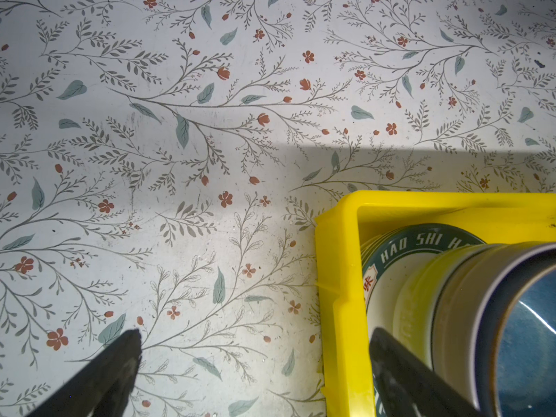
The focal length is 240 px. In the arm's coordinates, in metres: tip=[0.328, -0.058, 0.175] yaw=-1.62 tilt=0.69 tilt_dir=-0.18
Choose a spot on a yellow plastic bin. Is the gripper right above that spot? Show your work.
Yellow plastic bin: pixel (346, 390)
Going straight down, the gripper lands at: (233, 293)
Error right in the image ≈ 0.072 m
Error up in the image ≈ -0.048 m
Image right, in the arm's axes = (cos(yaw), sin(yaw)) = (cos(-1.62), sin(-1.62)) = (-0.049, -0.999)
Image up, in the arm's axes = (-sin(yaw), cos(yaw)) = (0.999, -0.049)
Move = error right × image right + error up × image up = 0.072 × (-0.049, -0.999) + (-0.048) × (0.999, -0.049) = (-0.051, -0.070) m
New position = tip + move = (0.328, -0.058) + (-0.051, -0.070) = (0.277, -0.128) m
Distance to move = √((-0.051)² + (-0.070)²) = 0.087 m
Lined up (within 0.02 m)? 0.087 ≥ 0.02, so no
